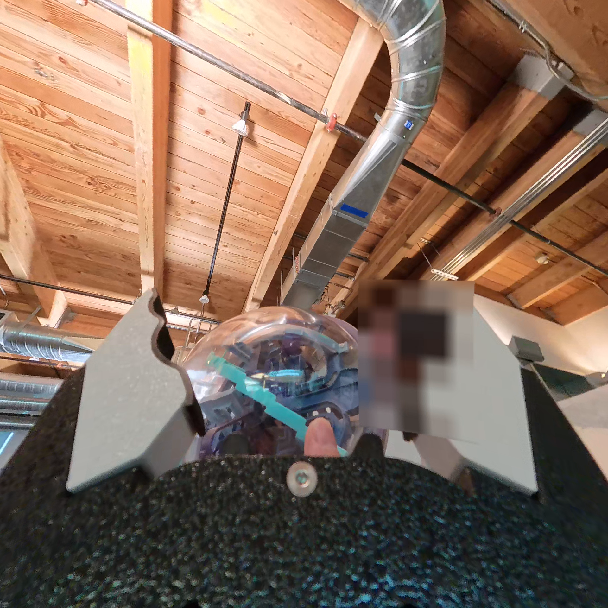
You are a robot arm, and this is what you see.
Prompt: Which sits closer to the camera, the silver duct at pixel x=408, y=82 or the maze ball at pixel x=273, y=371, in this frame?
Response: Should be the maze ball.

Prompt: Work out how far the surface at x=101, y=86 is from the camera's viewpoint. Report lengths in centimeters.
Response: It's roughly 191.5 centimeters from the lens.

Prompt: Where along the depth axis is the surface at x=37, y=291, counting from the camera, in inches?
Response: It's 120.5 inches away.

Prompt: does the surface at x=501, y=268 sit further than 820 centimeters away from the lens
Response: No.

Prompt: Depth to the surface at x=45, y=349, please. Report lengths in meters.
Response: The surface at x=45, y=349 sits about 3.084 meters away.

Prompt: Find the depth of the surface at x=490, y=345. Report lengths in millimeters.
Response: It's about 88 millimeters away.

